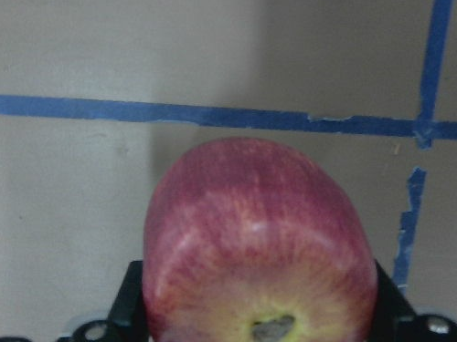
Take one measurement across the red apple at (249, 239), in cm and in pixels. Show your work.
Real size: about 6.8 cm
Edges: (144, 239), (366, 239)
Size in pixels = 366 - 144 = 222 px
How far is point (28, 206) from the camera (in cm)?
21.8
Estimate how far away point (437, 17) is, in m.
0.21
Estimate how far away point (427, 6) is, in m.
0.21
